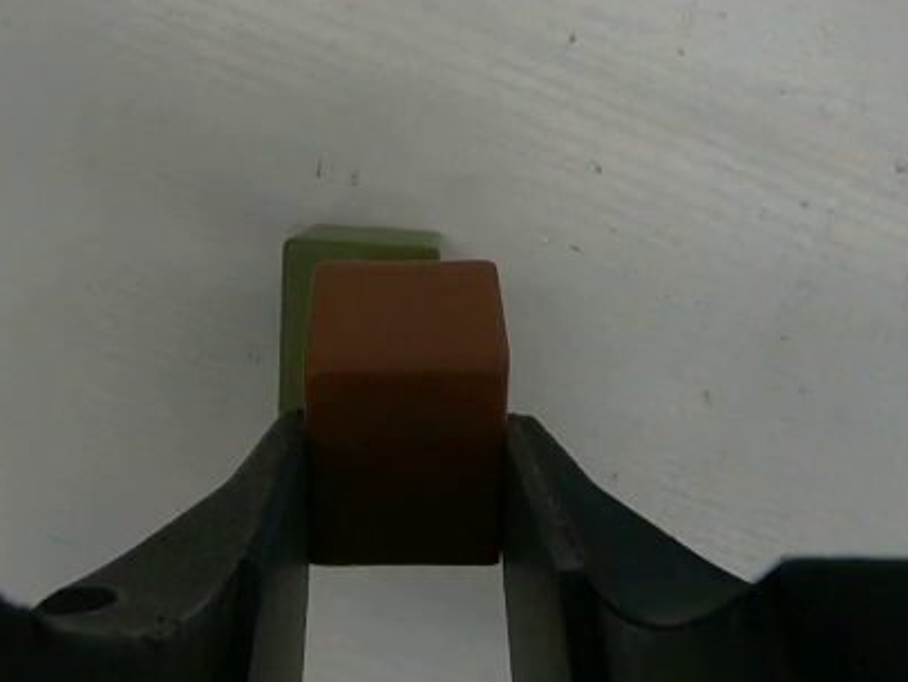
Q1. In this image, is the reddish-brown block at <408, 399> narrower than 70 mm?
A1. Yes

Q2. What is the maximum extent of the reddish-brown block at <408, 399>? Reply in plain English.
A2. That's around 47 mm.

